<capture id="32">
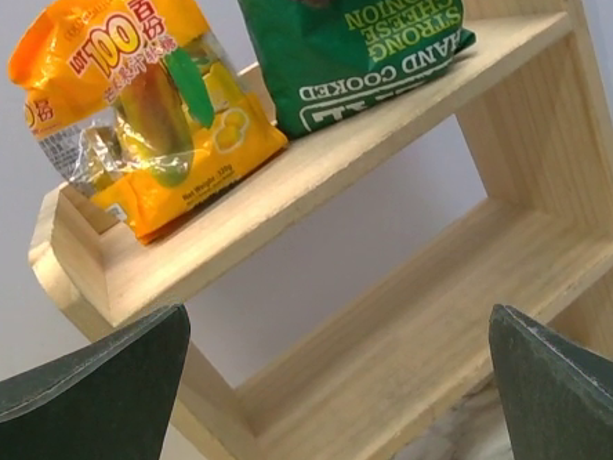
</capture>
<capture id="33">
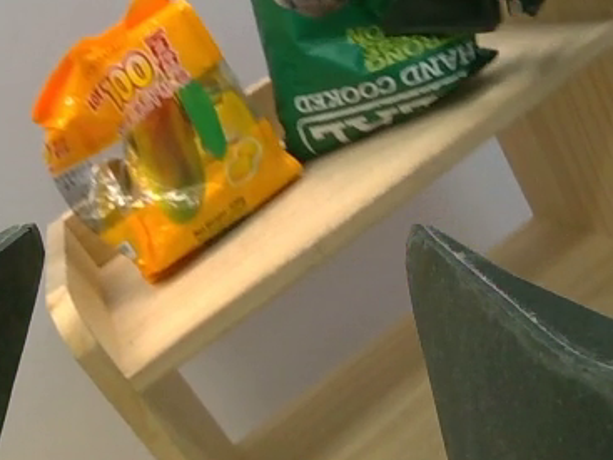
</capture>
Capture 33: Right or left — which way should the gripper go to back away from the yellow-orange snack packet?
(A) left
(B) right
(B) right

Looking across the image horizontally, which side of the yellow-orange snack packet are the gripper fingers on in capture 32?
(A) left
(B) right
(B) right

